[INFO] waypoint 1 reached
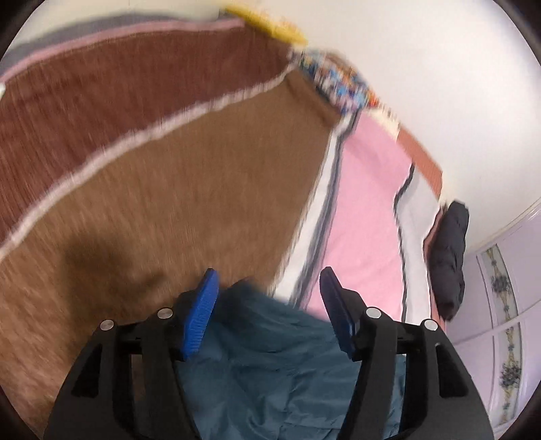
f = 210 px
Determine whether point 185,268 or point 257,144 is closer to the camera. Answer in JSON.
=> {"answer": "point 185,268"}
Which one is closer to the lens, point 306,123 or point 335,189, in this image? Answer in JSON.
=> {"answer": "point 335,189"}
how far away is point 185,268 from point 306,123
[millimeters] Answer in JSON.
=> {"answer_mm": 575}
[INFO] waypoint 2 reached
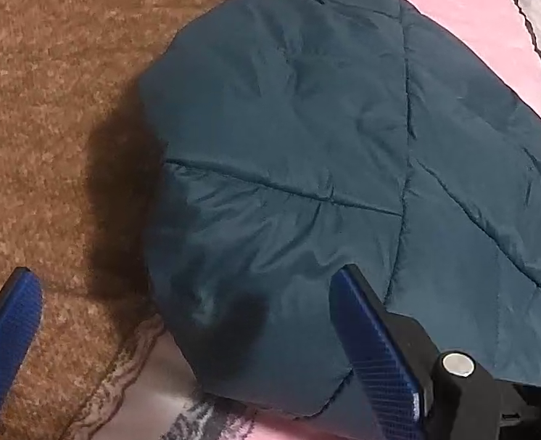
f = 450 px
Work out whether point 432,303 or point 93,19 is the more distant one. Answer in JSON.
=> {"answer": "point 93,19"}
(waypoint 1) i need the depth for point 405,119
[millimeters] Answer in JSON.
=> {"answer_mm": 1003}
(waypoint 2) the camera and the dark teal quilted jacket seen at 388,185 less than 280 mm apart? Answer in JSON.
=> {"answer": true}
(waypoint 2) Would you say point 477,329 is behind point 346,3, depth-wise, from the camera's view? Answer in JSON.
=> {"answer": false}
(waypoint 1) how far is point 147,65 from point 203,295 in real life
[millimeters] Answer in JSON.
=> {"answer_mm": 470}
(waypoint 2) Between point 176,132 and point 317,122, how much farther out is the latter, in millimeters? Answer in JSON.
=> {"answer_mm": 31}
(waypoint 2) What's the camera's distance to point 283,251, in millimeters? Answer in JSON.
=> {"answer_mm": 172}
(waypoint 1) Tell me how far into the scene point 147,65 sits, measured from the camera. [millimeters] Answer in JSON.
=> {"answer_mm": 293}
